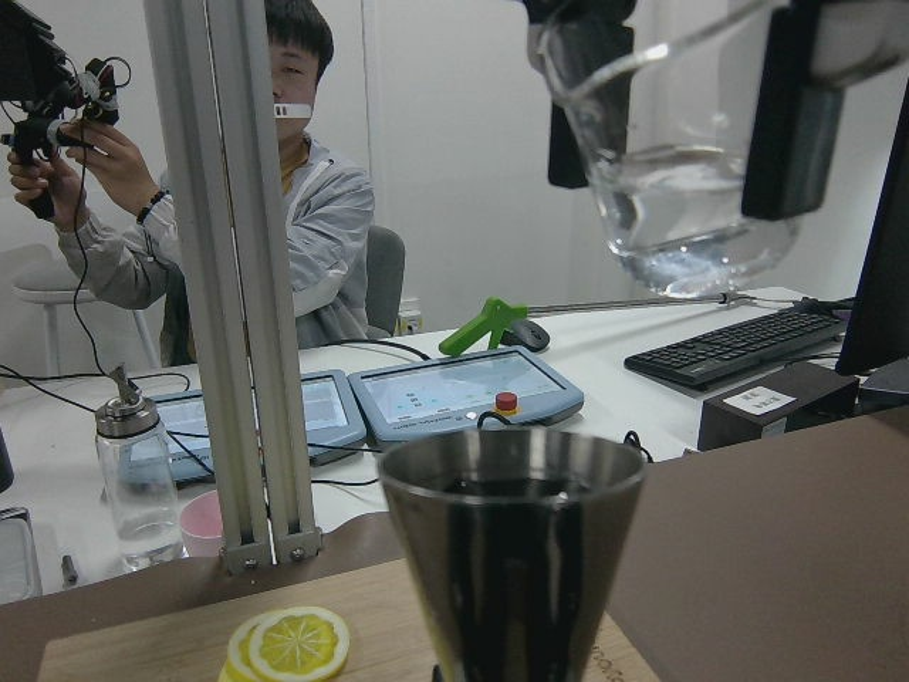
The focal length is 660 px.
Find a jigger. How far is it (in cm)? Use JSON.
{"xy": [513, 517], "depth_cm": 9.5}
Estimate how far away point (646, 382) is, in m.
1.03
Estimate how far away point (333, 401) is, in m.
0.91
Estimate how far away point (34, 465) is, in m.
0.82
